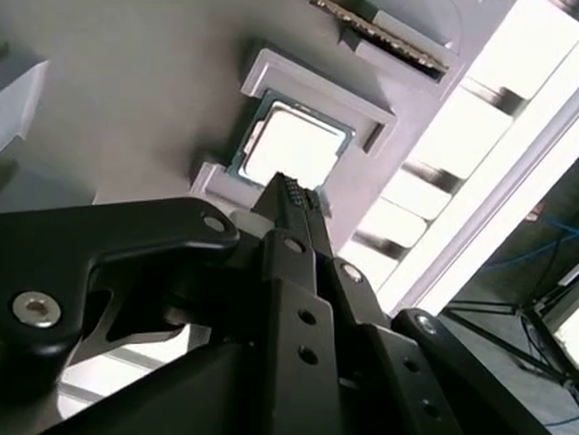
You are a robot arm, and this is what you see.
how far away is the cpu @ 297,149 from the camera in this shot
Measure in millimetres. Approx. 202 mm
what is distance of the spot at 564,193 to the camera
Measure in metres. Approx. 1.243 m
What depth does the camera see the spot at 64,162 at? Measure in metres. Approx. 0.211 m
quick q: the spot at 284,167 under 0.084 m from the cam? No
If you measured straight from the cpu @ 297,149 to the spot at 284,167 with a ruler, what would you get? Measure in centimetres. Approx. 0.9 cm
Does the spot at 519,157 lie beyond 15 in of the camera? No
